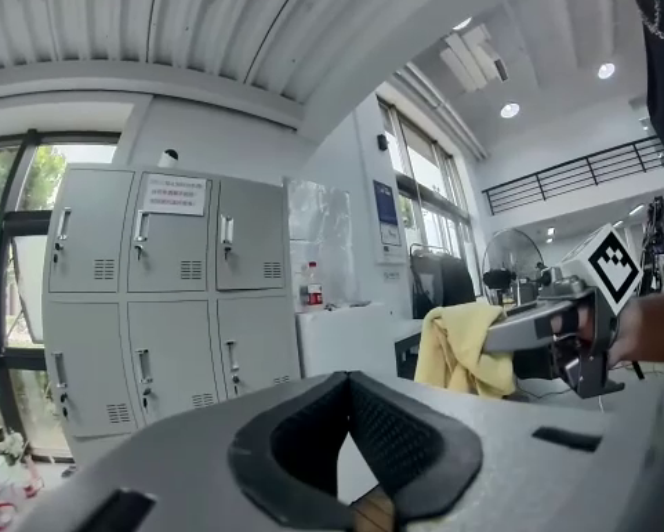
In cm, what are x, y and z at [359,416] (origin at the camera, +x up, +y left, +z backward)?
(-7.5, -1.3, -9.0)

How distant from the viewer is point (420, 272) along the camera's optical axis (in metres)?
2.073

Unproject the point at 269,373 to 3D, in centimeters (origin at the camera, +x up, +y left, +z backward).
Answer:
(-41.0, 24.0, -73.1)

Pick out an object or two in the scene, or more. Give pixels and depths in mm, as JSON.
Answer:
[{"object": "cloth", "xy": [459, 348], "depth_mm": 167}]

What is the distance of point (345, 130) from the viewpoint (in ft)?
6.415

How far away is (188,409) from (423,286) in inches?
82.34

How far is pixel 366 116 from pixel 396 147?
3.562ft

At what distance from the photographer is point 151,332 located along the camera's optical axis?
1.756 feet

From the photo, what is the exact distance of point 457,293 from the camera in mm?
2077

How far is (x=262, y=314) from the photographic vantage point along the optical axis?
76.4cm

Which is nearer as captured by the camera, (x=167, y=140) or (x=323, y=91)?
(x=167, y=140)

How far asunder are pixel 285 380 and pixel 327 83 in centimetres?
182.1

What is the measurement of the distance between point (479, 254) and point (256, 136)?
5.104 metres

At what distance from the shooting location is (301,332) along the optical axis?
85.1cm

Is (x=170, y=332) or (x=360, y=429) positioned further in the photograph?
(x=170, y=332)

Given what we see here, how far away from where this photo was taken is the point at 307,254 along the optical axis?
3.316 ft

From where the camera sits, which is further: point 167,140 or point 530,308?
point 167,140

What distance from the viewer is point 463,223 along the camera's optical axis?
4.228 metres
